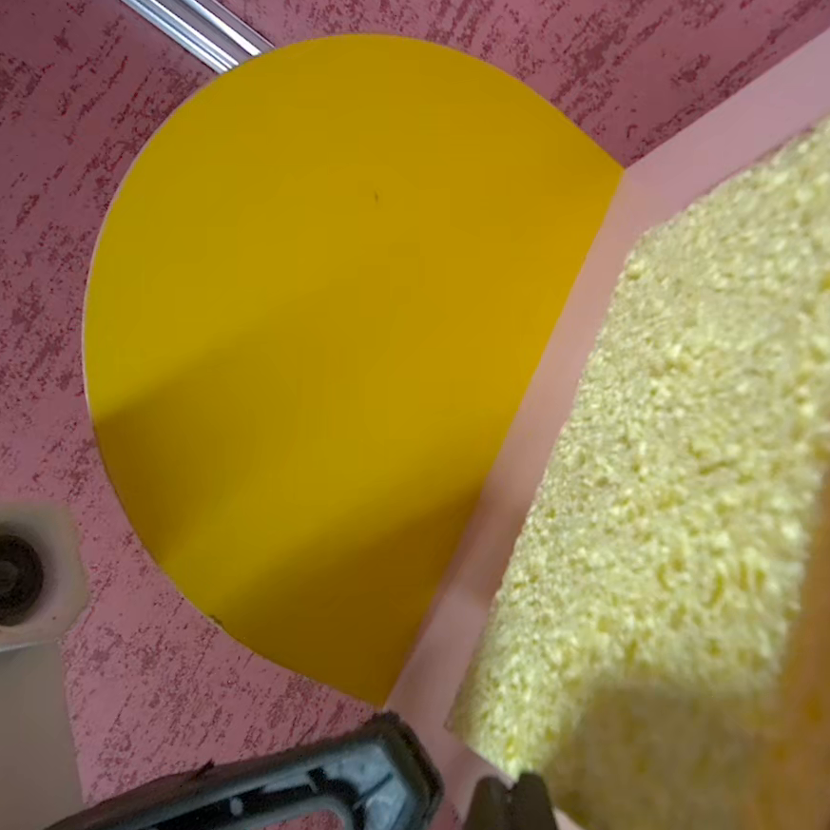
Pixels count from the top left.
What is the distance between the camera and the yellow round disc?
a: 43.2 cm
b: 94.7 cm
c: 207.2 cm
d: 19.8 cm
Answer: d
